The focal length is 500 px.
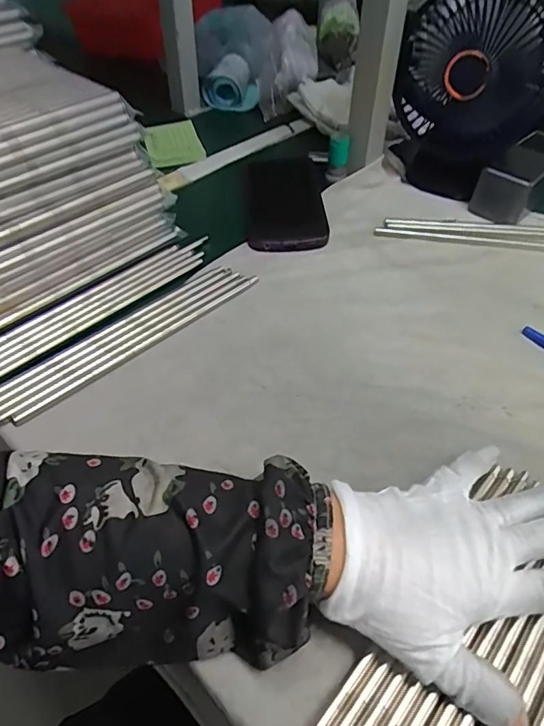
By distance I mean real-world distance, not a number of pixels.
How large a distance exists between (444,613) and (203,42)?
762 millimetres

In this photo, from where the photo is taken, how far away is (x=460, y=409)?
1.187 feet

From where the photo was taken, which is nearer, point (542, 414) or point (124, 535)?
point (124, 535)

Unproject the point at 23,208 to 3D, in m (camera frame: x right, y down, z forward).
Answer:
(-0.185, -0.115, 0.374)

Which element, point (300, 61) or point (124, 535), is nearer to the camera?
point (124, 535)

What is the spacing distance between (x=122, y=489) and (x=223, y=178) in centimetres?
45.3

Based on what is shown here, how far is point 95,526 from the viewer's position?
0.728 feet

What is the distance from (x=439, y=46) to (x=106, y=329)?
407 mm

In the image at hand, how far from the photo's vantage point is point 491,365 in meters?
0.39

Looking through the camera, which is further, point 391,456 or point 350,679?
point 391,456

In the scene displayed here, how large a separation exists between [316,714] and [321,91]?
0.71m

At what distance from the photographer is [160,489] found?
23.5 cm

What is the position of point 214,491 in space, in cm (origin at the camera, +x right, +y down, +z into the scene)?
(-2.8, 6.3, 24.5)

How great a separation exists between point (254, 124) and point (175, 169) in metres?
0.14

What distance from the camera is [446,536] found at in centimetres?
25.7

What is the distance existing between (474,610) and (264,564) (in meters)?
0.10

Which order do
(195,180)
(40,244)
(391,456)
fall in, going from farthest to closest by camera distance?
(195,180), (40,244), (391,456)

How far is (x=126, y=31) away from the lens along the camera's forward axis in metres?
0.83

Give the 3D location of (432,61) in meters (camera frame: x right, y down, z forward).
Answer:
(0.156, -0.292, 0.486)

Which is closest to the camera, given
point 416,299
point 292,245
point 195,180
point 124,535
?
point 124,535

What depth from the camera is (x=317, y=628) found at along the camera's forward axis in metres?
0.26

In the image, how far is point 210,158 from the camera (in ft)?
2.02

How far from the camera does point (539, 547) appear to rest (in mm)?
272
